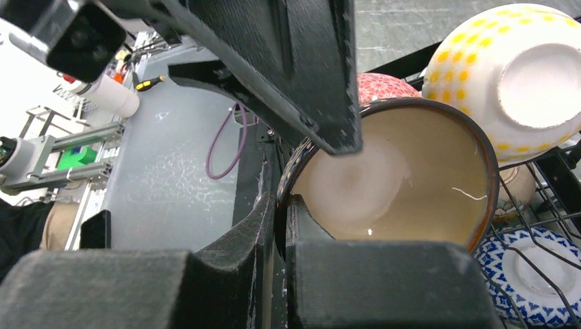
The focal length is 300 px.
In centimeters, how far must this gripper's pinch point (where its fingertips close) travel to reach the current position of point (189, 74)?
11.4

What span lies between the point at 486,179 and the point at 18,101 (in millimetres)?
2960

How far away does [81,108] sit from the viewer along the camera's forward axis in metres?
2.559

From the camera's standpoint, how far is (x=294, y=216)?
108 millimetres

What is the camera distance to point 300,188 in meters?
0.149

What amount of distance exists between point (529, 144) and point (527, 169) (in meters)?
0.185

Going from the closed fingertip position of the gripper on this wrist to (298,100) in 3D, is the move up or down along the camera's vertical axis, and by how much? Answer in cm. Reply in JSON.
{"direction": "up", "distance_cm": 4.1}

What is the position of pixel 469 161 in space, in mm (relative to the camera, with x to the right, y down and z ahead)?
(90, -1, 153)

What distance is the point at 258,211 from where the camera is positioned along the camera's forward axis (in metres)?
0.115

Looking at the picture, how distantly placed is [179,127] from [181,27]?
67.1cm

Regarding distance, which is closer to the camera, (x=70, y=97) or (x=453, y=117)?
(x=453, y=117)

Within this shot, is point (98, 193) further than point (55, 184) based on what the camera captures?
No

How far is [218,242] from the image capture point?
86mm

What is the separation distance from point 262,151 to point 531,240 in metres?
0.437

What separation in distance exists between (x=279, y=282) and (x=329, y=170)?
1.206 ft

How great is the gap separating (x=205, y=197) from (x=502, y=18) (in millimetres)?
543

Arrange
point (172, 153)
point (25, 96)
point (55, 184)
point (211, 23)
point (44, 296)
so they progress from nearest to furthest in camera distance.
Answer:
point (44, 296), point (211, 23), point (172, 153), point (55, 184), point (25, 96)

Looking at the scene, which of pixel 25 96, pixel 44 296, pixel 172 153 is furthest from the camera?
pixel 25 96

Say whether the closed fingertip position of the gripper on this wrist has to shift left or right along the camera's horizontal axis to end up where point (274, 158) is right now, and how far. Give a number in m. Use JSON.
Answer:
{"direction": "left", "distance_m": 0.036}

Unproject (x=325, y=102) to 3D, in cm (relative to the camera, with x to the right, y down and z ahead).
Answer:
(1.0, -2.1, 10.5)

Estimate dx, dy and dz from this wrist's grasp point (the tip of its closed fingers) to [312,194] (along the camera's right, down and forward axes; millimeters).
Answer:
(15, -2, 7)

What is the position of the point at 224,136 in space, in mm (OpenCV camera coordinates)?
(-157, -60, 655)

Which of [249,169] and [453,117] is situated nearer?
[453,117]

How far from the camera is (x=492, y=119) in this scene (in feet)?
0.647

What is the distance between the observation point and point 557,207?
377 mm

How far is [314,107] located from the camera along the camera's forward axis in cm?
10.5

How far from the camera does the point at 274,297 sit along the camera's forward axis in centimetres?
46.2
